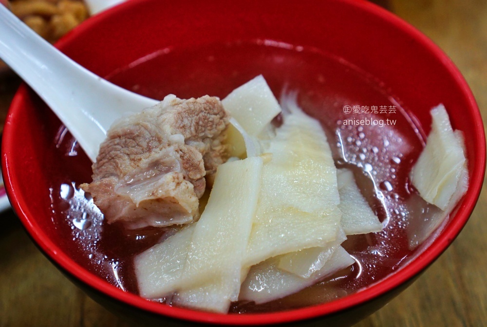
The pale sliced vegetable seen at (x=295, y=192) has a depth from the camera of seventeen centimetres.
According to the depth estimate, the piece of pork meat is seventeen centimetres from the camera.
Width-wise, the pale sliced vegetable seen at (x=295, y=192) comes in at two centimetres.
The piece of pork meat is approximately three centimetres in width.
